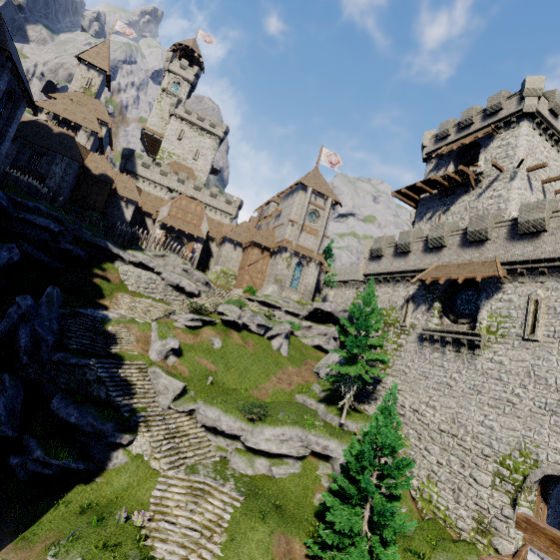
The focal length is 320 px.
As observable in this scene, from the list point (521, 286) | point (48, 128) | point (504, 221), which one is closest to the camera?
point (521, 286)

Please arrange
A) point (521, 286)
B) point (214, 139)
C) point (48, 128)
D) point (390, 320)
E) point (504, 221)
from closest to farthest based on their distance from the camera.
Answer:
point (521, 286) < point (504, 221) < point (390, 320) < point (48, 128) < point (214, 139)

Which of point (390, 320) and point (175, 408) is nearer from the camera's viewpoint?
point (175, 408)

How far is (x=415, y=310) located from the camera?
23977mm

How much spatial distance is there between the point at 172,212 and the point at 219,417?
2942 cm

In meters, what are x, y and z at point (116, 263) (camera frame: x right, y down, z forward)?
(-15.60, -1.60, 30.21)

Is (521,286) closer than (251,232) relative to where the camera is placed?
Yes

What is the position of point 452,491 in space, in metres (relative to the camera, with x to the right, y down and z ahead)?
(9.31, 11.44, 17.34)

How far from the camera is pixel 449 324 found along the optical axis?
70.8 feet

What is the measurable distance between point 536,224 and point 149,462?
24463mm

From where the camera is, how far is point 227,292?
127 ft

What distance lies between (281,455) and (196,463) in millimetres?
4775

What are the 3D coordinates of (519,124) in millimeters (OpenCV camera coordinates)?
(20408, -13269, 27524)

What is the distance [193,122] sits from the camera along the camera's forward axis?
6237cm

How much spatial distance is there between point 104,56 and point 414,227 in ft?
155

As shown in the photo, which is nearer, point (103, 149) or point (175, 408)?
point (175, 408)

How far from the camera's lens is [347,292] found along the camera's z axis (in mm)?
53791

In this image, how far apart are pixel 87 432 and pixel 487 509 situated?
20.9m

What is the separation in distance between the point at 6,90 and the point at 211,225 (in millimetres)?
27365

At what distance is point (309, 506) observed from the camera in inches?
631

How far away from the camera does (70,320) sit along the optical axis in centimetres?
2102

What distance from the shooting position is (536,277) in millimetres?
17669

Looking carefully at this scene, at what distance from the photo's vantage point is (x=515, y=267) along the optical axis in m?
18.4
